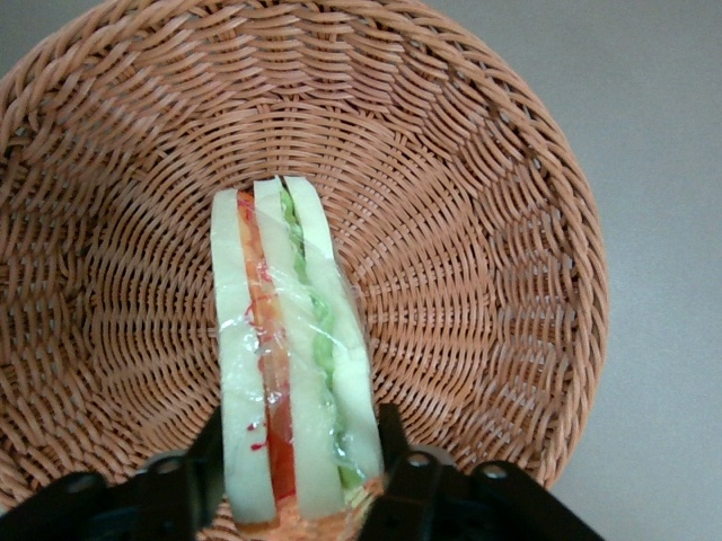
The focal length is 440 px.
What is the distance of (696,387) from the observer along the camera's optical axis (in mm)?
256

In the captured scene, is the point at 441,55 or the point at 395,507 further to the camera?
the point at 441,55

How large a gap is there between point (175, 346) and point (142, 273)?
4.1cm

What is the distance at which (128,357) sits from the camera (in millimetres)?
228

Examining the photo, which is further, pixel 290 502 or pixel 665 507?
pixel 665 507

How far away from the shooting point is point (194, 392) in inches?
9.07

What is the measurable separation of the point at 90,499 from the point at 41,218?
155 millimetres

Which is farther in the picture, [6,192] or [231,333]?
[6,192]

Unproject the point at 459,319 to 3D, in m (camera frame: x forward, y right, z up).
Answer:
(0.232, 0.051, -0.023)

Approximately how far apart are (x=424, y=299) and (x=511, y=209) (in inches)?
2.45

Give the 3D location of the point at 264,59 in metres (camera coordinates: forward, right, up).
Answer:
(0.198, -0.045, 0.099)

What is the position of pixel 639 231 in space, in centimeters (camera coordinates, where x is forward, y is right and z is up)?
(24.3, 15.4, 2.5)

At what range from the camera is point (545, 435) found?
0.662ft

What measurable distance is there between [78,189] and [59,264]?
1.52 inches

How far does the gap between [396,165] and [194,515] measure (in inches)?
6.82

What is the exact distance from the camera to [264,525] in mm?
135

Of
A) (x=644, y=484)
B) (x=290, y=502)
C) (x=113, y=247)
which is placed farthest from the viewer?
(x=644, y=484)

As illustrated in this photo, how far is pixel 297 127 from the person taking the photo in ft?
0.714

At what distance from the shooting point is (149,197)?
0.220 meters

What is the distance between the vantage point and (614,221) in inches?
9.52

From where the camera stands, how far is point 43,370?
0.696 ft

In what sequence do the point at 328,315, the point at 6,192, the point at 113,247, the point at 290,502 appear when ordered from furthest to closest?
the point at 113,247 > the point at 6,192 > the point at 328,315 > the point at 290,502

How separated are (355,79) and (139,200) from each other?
0.123m
